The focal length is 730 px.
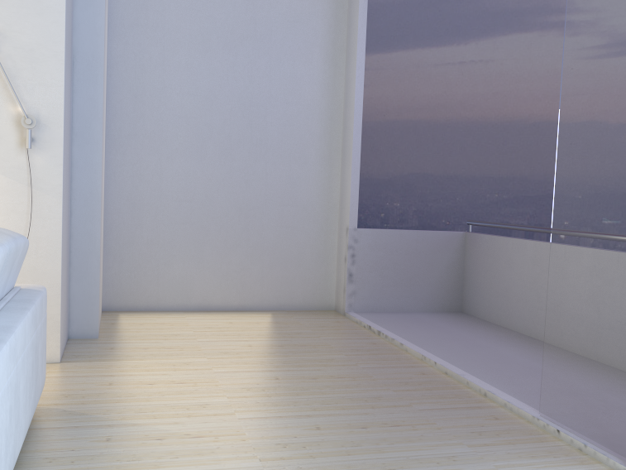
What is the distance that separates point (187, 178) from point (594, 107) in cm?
395

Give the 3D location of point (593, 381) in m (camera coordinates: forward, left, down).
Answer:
(3.06, -1.20, 0.62)

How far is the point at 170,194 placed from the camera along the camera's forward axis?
6.32m

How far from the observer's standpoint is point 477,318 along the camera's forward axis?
6.32 metres

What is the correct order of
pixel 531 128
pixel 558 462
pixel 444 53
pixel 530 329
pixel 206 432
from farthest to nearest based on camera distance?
pixel 444 53 → pixel 531 128 → pixel 530 329 → pixel 206 432 → pixel 558 462

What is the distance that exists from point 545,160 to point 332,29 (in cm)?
354

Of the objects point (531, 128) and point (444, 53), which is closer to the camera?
point (531, 128)

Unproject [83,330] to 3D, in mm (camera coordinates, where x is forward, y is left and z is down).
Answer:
(5080, 1555, 652)

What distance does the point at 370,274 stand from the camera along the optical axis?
6.47 meters

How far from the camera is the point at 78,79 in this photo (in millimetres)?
4976

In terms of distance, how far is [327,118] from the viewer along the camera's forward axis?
662 centimetres

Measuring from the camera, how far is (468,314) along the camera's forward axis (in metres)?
6.58

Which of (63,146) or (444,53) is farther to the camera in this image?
(444,53)

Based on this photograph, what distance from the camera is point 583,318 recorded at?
314cm

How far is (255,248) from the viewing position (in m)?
6.53

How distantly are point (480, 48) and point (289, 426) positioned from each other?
710cm

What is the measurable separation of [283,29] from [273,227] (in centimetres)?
173

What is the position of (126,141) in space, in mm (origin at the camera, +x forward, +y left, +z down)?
(6205, 1536, -769)

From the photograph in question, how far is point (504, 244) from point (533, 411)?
2649mm

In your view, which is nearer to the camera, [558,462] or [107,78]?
[558,462]

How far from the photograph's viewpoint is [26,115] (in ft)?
13.6

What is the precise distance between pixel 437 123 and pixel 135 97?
15.1 feet

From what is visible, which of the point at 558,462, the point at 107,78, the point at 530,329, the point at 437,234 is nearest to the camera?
the point at 558,462
